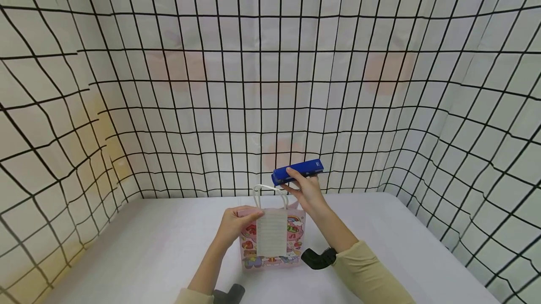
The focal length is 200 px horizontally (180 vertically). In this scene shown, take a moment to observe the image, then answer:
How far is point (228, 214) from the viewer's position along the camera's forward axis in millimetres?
426

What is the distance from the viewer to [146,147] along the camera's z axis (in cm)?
68.5

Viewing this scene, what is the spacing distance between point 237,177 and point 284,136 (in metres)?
0.239

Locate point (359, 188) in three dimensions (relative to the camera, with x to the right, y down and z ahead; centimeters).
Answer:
(36.2, 15.3, 79.2)

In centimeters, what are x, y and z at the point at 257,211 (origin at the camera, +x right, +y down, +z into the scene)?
(-1.8, 13.9, 43.6)

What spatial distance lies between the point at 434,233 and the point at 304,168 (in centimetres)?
54.8

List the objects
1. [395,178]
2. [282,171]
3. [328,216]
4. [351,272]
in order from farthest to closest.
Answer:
[395,178], [282,171], [328,216], [351,272]

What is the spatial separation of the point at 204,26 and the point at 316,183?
51.3 centimetres

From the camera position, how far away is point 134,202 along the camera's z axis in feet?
2.388

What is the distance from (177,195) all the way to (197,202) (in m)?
0.107

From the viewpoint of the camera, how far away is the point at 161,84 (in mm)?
579

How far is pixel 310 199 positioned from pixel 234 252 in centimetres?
25.4

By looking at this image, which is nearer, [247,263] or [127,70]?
[247,263]

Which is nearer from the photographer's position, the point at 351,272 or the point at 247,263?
the point at 351,272

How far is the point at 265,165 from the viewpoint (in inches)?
28.30

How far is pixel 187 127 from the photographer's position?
2.116ft

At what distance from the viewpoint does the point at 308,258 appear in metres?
0.375

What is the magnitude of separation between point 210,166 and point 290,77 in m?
0.417

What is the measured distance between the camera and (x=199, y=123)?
0.643 metres

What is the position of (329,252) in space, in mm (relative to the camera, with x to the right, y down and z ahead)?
(115, 202, 370)

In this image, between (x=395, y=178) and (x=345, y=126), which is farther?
(x=395, y=178)

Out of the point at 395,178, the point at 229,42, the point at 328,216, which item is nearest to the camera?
the point at 328,216

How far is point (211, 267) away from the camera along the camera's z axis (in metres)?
0.376
